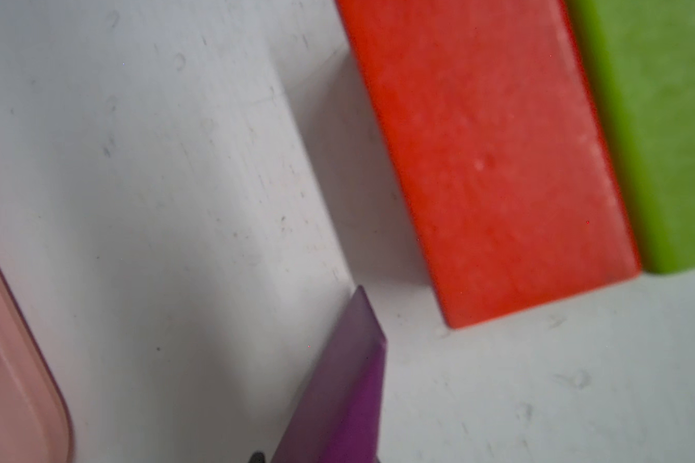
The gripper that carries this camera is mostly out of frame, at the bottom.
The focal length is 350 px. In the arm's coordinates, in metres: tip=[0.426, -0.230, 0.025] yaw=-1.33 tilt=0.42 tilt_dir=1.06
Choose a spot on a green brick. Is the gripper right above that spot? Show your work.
Green brick: at (694, 31)
Going straight down, the gripper lands at: (312, 462)
Error right in the image ≈ 0.058 m
Error up in the image ≈ 0.087 m
Image right, in the arm's axes = (cos(yaw), sin(yaw)) = (cos(-1.33), sin(-1.33)) = (0.238, -0.971)
Image up, in the arm's axes = (-sin(yaw), cos(yaw)) = (0.971, 0.238)
Move = error right × image right + error up × image up = 0.058 × (0.238, -0.971) + 0.087 × (0.971, 0.238) = (0.098, -0.036) m
New position = tip + move = (0.426, -0.230) + (0.098, -0.036) = (0.524, -0.266) m
Distance to move = √(0.098² + (-0.036)²) = 0.104 m
Lined up (within 0.02 m)? 0.104 ≥ 0.02, so no
